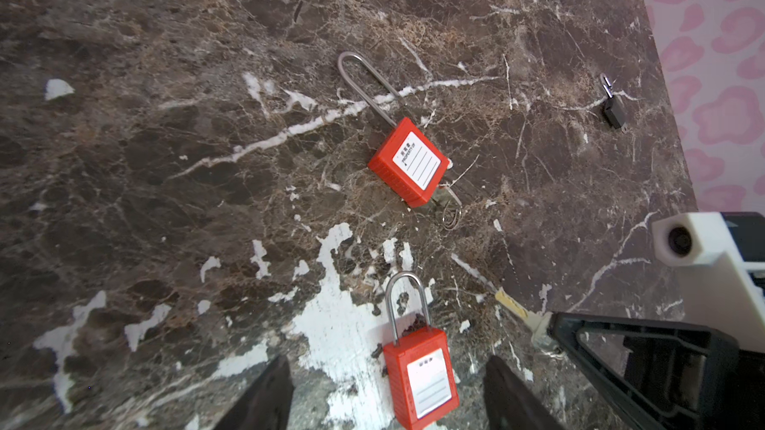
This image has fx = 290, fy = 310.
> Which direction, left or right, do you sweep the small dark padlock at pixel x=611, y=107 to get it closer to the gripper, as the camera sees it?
left
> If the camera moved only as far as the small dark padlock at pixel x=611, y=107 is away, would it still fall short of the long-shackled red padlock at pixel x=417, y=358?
no
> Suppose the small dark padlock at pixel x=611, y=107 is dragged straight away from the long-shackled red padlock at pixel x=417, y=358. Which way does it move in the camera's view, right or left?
right
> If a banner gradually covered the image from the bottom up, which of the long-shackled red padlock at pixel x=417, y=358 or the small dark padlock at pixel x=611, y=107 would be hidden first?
the long-shackled red padlock
